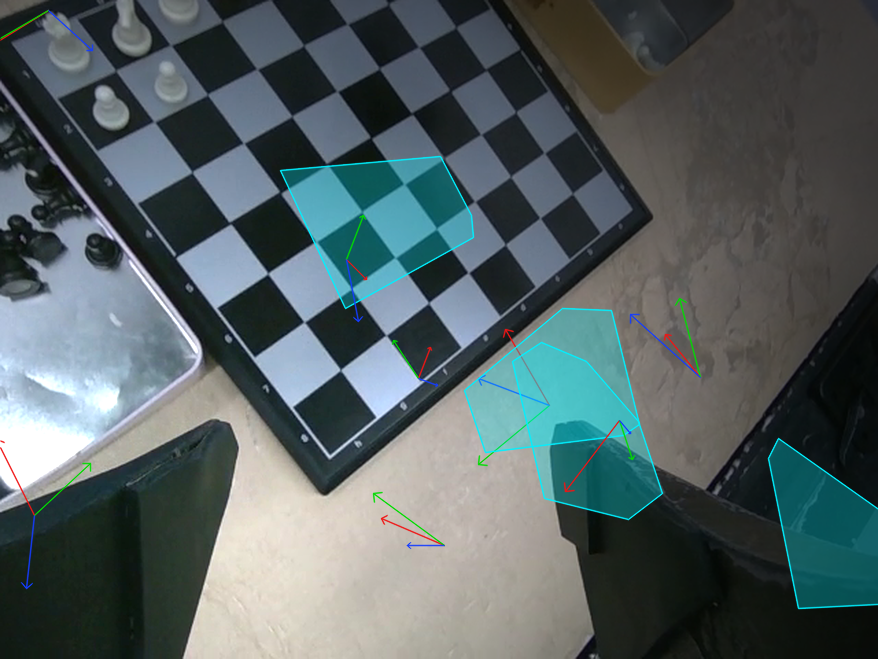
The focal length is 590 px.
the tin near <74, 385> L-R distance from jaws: 16.5 cm left
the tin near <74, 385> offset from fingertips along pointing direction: 9.2 cm
